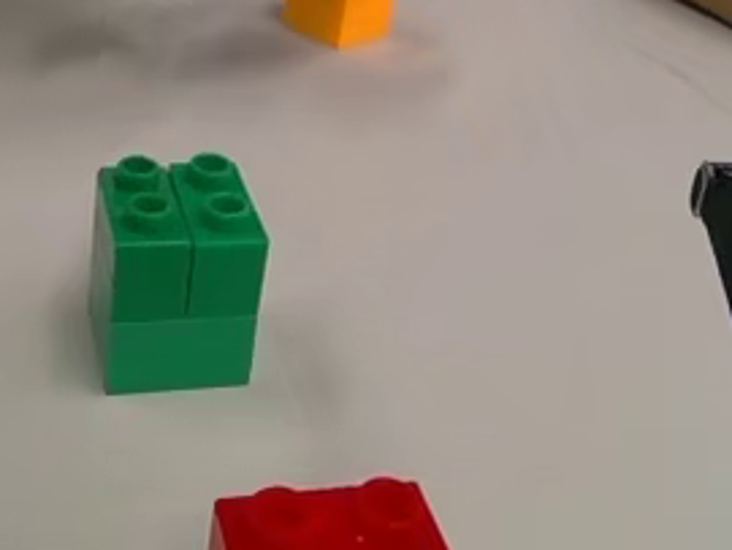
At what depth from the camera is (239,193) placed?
229mm

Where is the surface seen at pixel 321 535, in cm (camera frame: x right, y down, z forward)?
(-0.6, 3.5, 15.4)

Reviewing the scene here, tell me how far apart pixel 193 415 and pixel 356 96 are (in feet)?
0.56

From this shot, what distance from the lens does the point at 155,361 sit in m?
0.22

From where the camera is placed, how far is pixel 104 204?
21.7 centimetres

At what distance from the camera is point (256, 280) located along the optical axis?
0.724 ft

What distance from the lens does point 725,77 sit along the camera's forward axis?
1.466ft

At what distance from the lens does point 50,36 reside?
1.189ft

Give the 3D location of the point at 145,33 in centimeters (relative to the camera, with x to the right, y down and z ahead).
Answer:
(-8.0, -8.8, 37.9)

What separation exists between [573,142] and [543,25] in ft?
0.38

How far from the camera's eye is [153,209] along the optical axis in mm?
216

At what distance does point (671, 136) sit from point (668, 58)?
8.6 cm

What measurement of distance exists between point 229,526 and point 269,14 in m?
0.30

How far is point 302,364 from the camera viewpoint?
0.24m

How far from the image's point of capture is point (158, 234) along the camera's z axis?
0.21 m

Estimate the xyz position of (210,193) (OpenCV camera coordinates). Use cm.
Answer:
(-3.3, -1.8, 22.8)
